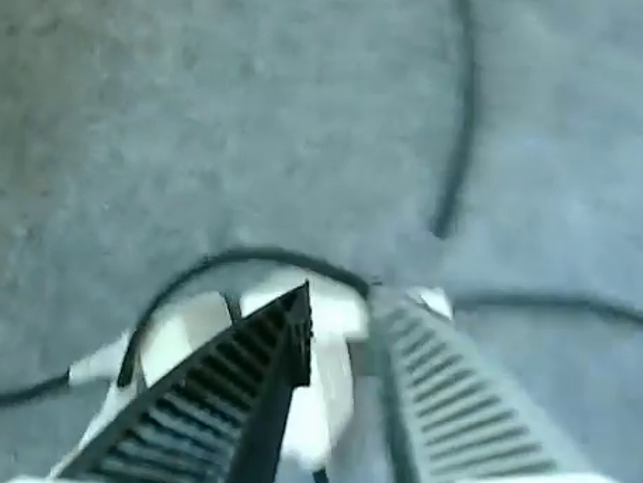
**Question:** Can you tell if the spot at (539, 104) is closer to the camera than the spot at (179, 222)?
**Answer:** Yes.

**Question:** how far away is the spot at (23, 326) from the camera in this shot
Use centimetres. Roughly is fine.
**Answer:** 26 centimeters.

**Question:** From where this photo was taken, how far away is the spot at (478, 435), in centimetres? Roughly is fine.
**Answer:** 9 centimeters.

